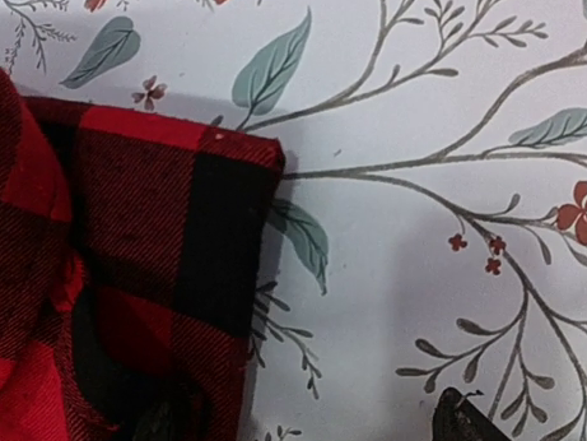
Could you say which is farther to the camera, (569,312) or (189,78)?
(189,78)

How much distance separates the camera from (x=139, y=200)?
10.2cm

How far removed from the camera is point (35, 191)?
0.297 feet

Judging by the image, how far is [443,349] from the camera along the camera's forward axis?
0.10 m

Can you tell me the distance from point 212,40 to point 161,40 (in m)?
0.02

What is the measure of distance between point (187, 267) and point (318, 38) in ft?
0.22

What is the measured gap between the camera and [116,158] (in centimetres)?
10.3

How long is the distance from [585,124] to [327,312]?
0.268ft

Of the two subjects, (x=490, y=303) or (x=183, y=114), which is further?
(x=183, y=114)

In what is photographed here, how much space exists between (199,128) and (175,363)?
5.8 cm

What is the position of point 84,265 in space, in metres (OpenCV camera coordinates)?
(-0.053, 0.012, 0.102)

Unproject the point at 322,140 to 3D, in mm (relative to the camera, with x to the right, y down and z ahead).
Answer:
(7, -20, 108)

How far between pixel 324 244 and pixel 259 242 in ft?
0.06

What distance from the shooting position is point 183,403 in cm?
9.7

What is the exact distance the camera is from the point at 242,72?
0.373ft

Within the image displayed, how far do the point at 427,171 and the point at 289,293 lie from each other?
0.150ft

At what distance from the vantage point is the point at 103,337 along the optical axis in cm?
10.4

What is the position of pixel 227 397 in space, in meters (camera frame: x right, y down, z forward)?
(-0.016, 0.044, 0.102)

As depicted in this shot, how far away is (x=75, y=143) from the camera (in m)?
0.11

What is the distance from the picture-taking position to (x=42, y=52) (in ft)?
0.44
